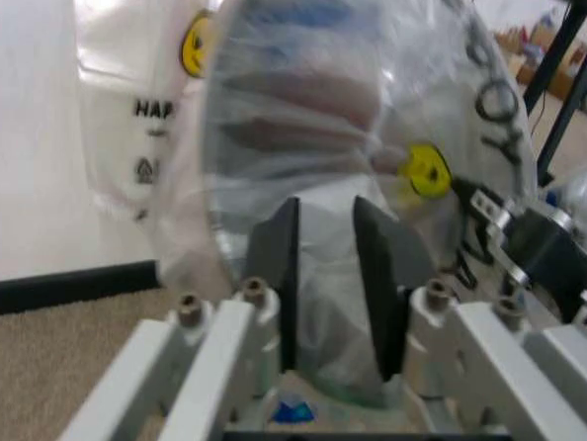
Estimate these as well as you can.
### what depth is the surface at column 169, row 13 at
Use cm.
36.1 cm from the camera.

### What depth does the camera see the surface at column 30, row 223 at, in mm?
It's about 447 mm away.

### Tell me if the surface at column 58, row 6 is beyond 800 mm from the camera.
no

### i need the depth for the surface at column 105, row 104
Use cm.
It's 37.7 cm away.

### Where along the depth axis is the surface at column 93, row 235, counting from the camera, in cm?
The camera is 49.6 cm from the surface at column 93, row 235.

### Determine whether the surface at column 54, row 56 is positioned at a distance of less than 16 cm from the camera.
no

